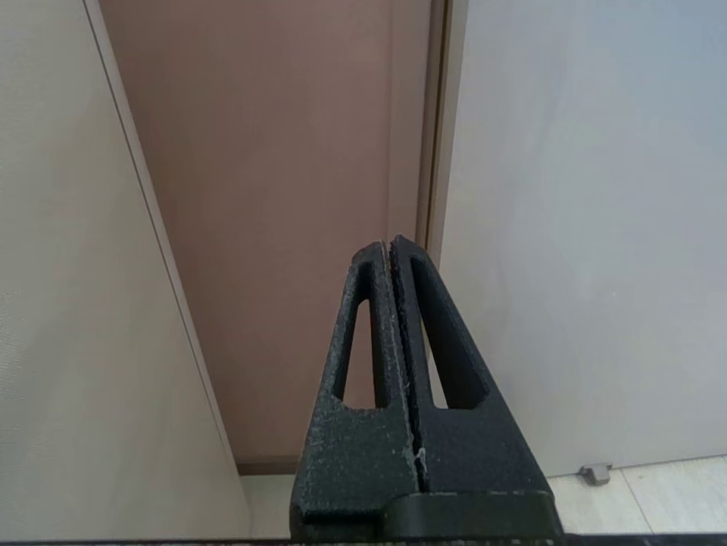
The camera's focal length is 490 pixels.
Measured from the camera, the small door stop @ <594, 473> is 803 mm away.
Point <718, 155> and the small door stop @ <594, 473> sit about 536 mm from each other.
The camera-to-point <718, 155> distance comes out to 502 mm.
